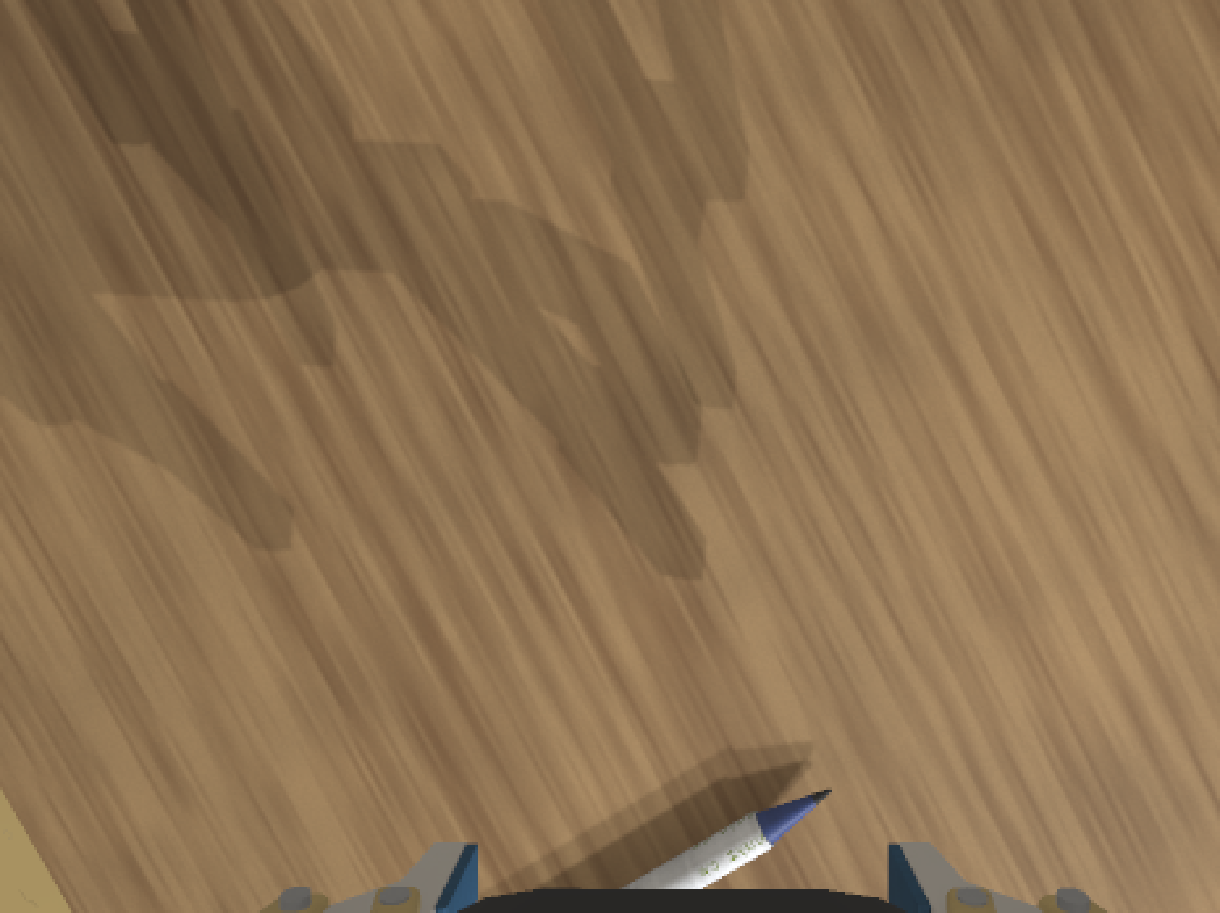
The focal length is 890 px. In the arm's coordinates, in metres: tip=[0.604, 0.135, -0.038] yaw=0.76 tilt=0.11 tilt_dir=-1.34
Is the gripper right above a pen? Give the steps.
Pen: at (728, 848)
Where the gripper would land: (692, 756)
Error right in the picture ≈ 0.008 m
Error up in the picture ≈ -0.017 m
Picture right, in the arm's axes = (cos(yaw), sin(yaw)) = (cos(0.76), sin(0.76)) = (0.725, 0.689)
Picture up, in the arm's axes = (-sin(yaw), cos(yaw)) = (-0.689, 0.725)
Move = error right × picture right + error up × picture up = 0.008 × (0.725, 0.689) + (-0.017) × (-0.689, 0.725) = (0.018, -0.007) m
Goal = tip + move = (0.604, 0.135) + (0.018, -0.007) = (0.622, 0.128) m
Distance to move = √(0.018² + (-0.007)²) = 0.019 m
Lined up (within 0.02 m)? 0.019 < 0.02, so yes
